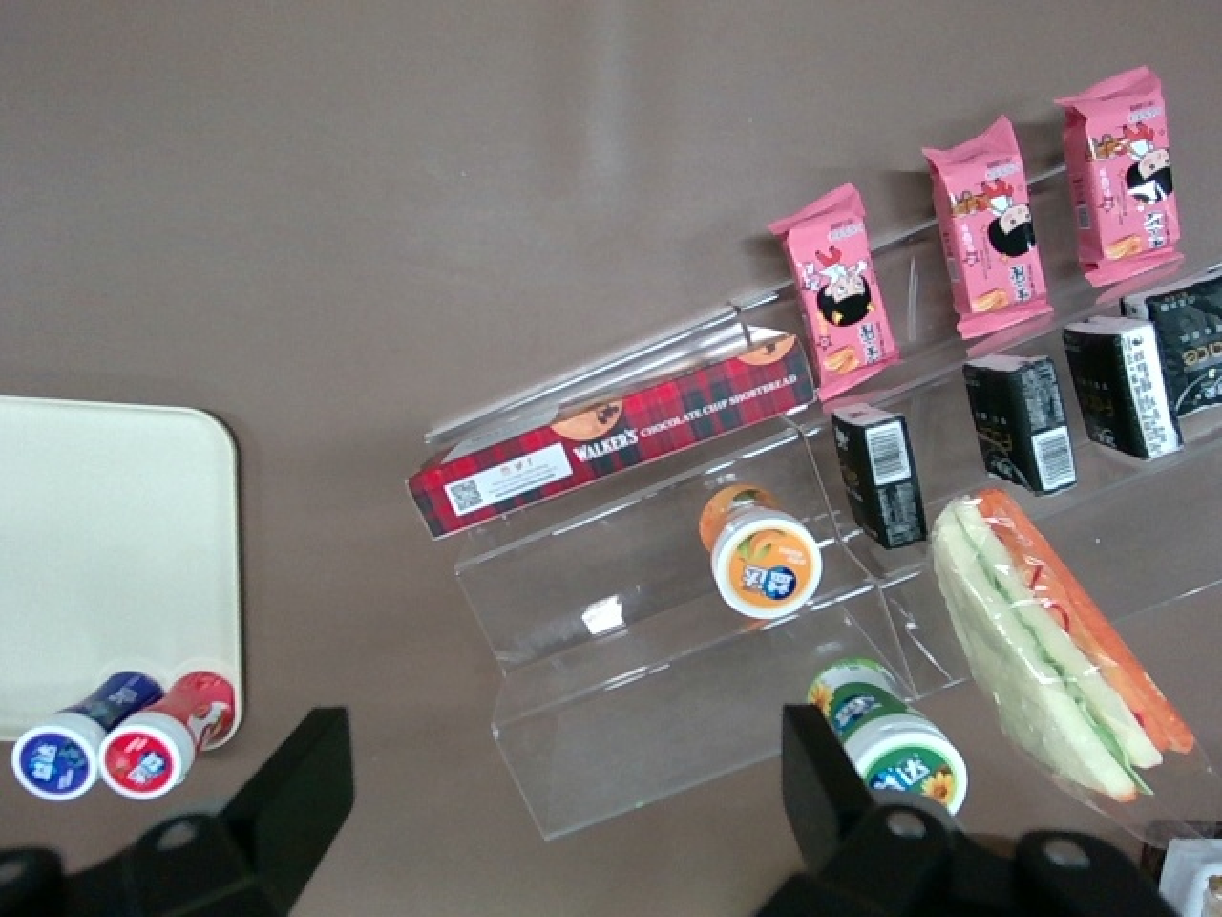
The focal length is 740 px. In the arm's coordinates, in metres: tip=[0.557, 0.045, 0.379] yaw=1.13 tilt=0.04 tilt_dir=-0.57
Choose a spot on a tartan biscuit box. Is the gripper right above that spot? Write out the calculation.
Tartan biscuit box: at (611, 436)
Where the gripper would land: (607, 472)
Gap right in the picture: about 0.004 m
Gap up in the picture: about 0.020 m
Picture right, in the arm's axes = (cos(yaw), sin(yaw)) = (cos(1.13), sin(1.13)) = (0.427, 0.904)
Picture up, in the arm's axes = (-sin(yaw), cos(yaw)) = (-0.904, 0.427)
Move = gap right * picture right + gap up * picture up = 0.004 * (0.427, 0.904) + 0.020 * (-0.904, 0.427) = (-0.016, 0.012) m
New position = tip + move = (0.557, 0.045) + (-0.016, 0.012) = (0.541, 0.057) m
Length of the move = sqrt((-0.016)^2 + 0.012^2) = 0.02000 m
Lined up (within 0.02 m)? 0.02000 >= 0.02, so no
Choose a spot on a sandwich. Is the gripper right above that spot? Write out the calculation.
Sandwich: at (1049, 648)
Where the gripper would land: (607, 472)
Gap right in the picture: about 0.206 m
Gap up in the picture: about -0.070 m
Picture right, in the arm's axes = (cos(yaw), sin(yaw)) = (cos(1.13), sin(1.13)) = (0.427, 0.904)
Picture up, in the arm's axes = (-sin(yaw), cos(yaw)) = (-0.904, 0.427)
Move = gap right * picture right + gap up * picture up = 0.206 * (0.427, 0.904) + (-0.070) * (-0.904, 0.427) = (0.151, 0.156) m
New position = tip + move = (0.557, 0.045) + (0.151, 0.156) = (0.708, 0.201) m
Length of the move = sqrt(0.151^2 + 0.156^2) = 0.217 m
Lined up (within 0.02 m)? 0.217 >= 0.02, so no
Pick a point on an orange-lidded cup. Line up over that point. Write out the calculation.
Orange-lidded cup: at (766, 554)
Where the gripper would land: (607, 472)
Gap right in the picture: about 0.081 m
Gap up in the picture: about -0.034 m
Picture right, in the arm's axes = (cos(yaw), sin(yaw)) = (cos(1.13), sin(1.13)) = (0.427, 0.904)
Picture up, in the arm's axes = (-sin(yaw), cos(yaw)) = (-0.904, 0.427)
Move = gap right * picture right + gap up * picture up = 0.081 * (0.427, 0.904) + (-0.034) * (-0.904, 0.427) = (0.065, 0.059) m
New position = tip + move = (0.557, 0.045) + (0.065, 0.059) = (0.622, 0.104) m
Length of the move = sqrt(0.065^2 + 0.059^2) = 0.088 m
Already lined up (within 0.02 m)? 0.088 >= 0.02, so no
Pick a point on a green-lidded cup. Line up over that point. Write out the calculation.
Green-lidded cup: at (892, 742)
Where the gripper would land: (607, 472)
Gap right in the picture: about 0.128 m
Gap up in the picture: about -0.104 m
Picture right, in the arm's axes = (cos(yaw), sin(yaw)) = (cos(1.13), sin(1.13)) = (0.427, 0.904)
Picture up, in the arm's axes = (-sin(yaw), cos(yaw)) = (-0.904, 0.427)
Move = gap right * picture right + gap up * picture up = 0.128 * (0.427, 0.904) + (-0.104) * (-0.904, 0.427) = (0.149, 0.071) m
New position = tip + move = (0.557, 0.045) + (0.149, 0.071) = (0.706, 0.116) m
Length of the move = sqrt(0.149^2 + 0.071^2) = 0.165 m
Already lined up (within 0.02 m)? 0.165 >= 0.02, so no
